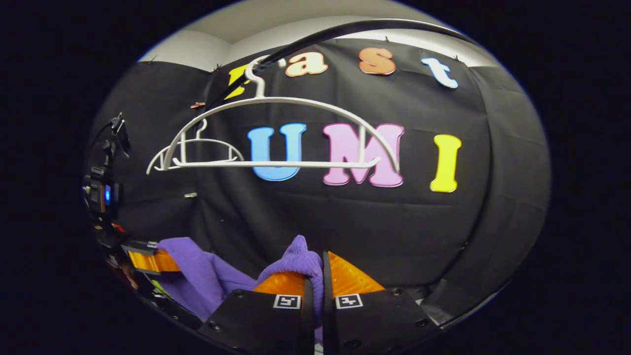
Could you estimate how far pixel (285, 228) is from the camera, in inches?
Around 28.5 in.

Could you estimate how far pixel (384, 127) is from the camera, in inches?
Around 22.3 in.

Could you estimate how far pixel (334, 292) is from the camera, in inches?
Around 2.9 in.

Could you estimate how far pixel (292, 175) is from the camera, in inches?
Around 26.6 in.

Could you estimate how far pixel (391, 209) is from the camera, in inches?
Around 23.7 in.

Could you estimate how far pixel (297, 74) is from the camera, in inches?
Around 23.8 in.

